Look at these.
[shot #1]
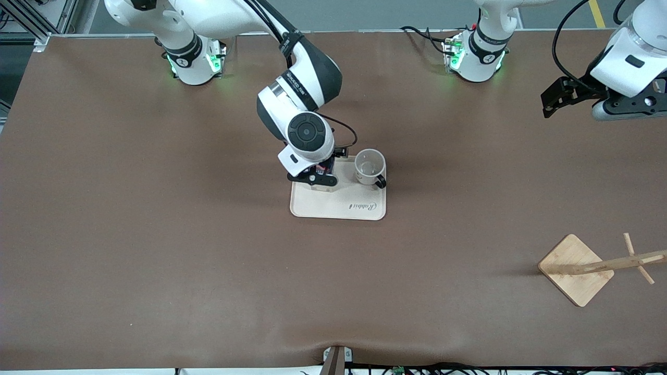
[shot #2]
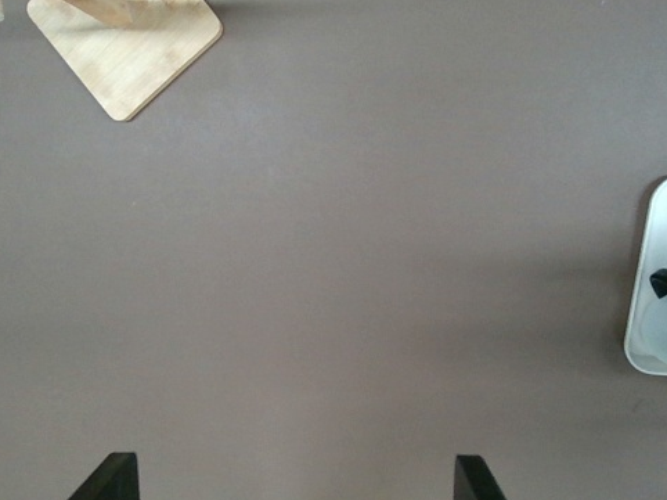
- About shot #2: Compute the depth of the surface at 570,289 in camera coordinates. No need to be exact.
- 0.60 m
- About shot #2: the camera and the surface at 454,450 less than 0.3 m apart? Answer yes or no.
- No
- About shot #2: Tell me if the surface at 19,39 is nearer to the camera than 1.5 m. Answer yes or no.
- Yes
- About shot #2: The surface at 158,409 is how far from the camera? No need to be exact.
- 0.65 m
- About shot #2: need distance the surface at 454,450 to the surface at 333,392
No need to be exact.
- 0.16 m
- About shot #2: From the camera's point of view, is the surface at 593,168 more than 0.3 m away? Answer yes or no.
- Yes
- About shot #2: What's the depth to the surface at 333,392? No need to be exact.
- 0.63 m
